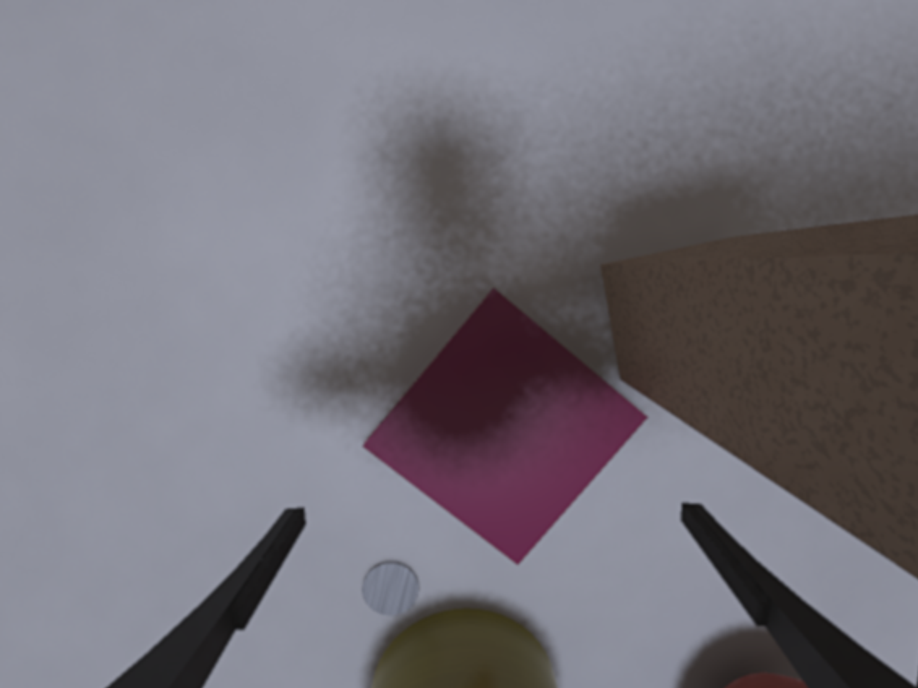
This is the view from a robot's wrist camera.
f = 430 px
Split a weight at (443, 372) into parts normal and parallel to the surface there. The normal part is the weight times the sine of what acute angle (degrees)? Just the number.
90
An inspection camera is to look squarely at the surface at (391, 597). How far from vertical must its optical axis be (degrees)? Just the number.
0
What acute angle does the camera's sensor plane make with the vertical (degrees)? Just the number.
80
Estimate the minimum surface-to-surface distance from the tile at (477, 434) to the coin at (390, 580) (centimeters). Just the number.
3
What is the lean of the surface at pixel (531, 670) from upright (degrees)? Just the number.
2
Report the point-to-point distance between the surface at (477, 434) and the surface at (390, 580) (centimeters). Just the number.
7
